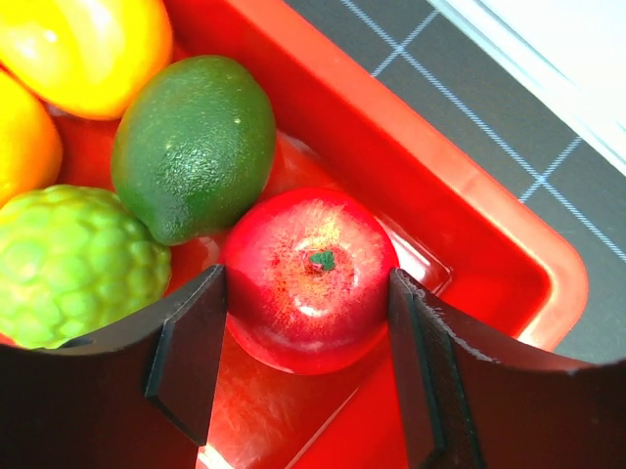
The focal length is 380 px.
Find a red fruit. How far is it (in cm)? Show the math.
Position in the image: (307, 258)
Edges: (287, 370), (322, 189)
Span in pixels = √((322 − 287)² + (370 − 189)²) = 184 px
True span ≈ 6.6 cm
Distance from the camera = focal length × true span / span in pixels = 380 × 6.6 / 184 = 13.6 cm
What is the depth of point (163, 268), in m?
0.170
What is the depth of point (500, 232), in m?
0.135
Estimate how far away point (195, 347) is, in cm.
7.3
